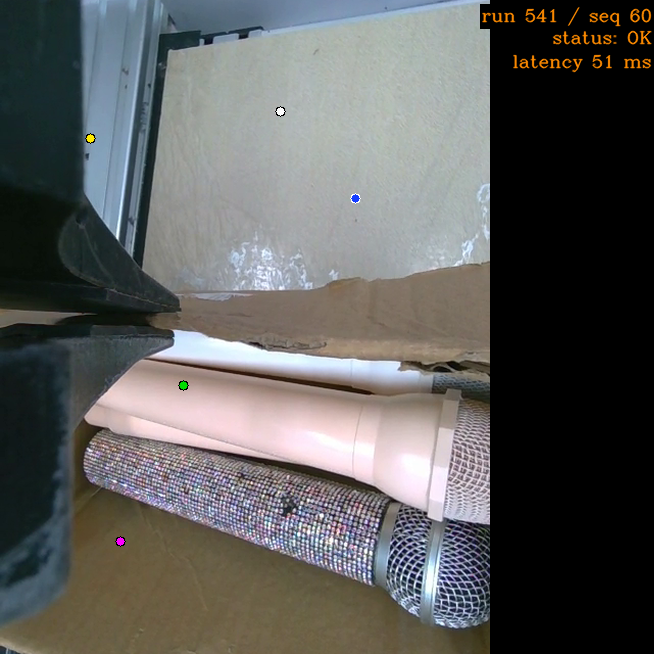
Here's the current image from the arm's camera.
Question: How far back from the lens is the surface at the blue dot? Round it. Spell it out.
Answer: twenty-eight centimetres

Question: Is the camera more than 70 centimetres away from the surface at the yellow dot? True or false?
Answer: false

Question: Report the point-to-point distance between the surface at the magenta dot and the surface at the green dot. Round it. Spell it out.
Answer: ten centimetres

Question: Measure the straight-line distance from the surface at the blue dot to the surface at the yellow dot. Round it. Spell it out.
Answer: twenty-two centimetres

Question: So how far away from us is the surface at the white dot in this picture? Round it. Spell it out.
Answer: thirty centimetres

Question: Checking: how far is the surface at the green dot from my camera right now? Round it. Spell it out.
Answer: twenty centimetres

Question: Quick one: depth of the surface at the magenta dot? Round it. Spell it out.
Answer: twenty-three centimetres

